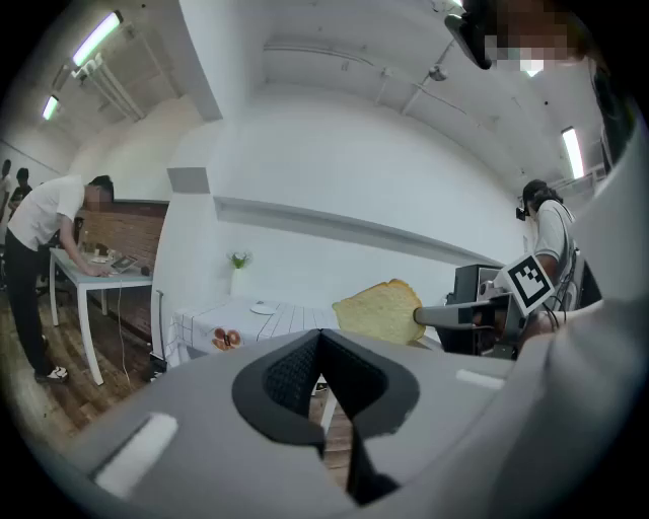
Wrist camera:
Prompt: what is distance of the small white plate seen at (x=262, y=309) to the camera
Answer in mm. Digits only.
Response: 860

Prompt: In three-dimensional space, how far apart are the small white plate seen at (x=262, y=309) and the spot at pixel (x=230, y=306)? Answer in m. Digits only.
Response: 0.188

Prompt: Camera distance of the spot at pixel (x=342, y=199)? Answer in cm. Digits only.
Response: 108.1

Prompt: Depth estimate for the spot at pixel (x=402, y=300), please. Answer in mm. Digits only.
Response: 208

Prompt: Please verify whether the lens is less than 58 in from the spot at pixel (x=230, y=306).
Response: Yes

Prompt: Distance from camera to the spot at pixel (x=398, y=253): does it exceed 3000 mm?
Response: No

